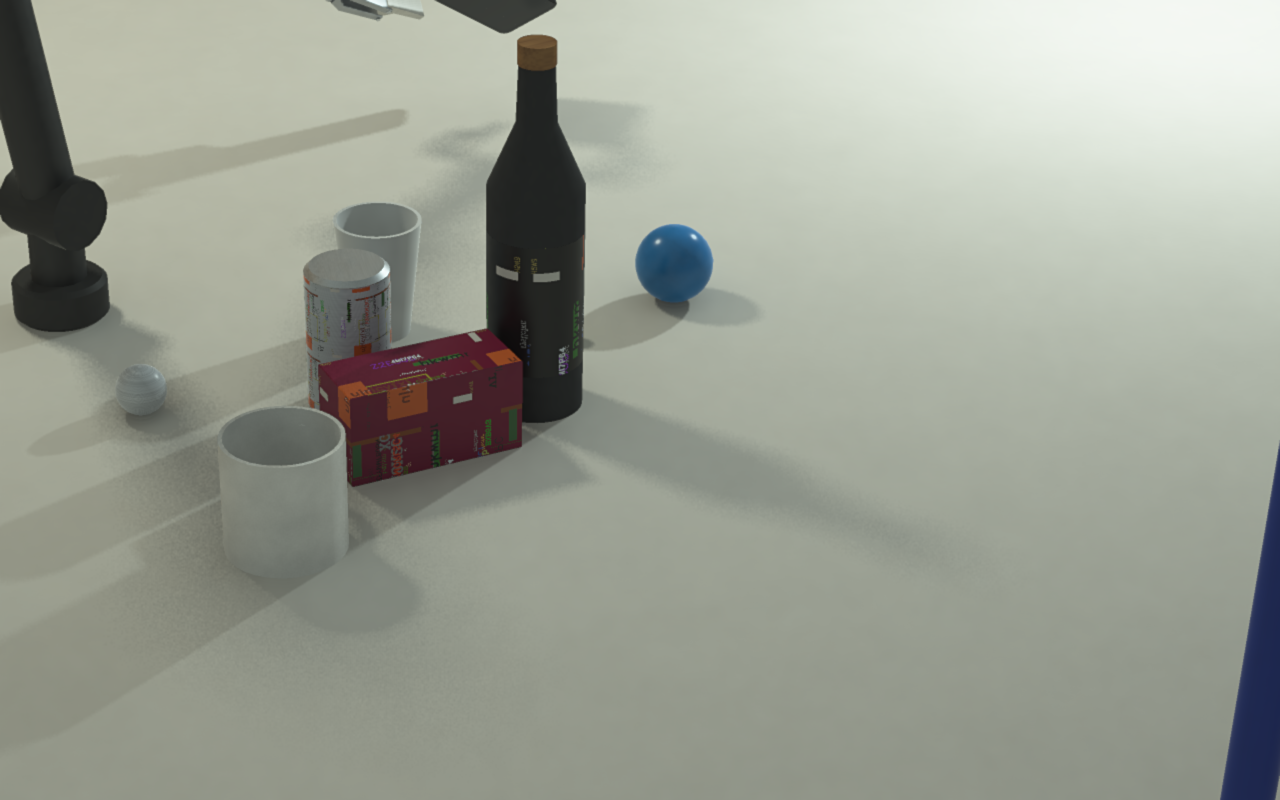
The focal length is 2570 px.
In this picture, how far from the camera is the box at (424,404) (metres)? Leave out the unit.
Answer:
1.91
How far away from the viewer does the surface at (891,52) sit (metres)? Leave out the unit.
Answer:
2.74
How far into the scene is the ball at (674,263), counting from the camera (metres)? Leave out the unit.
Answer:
2.16
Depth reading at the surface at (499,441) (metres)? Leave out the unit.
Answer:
1.96
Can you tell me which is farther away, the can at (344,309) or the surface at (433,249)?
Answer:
surface at (433,249)
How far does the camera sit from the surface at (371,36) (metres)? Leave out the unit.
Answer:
2.74
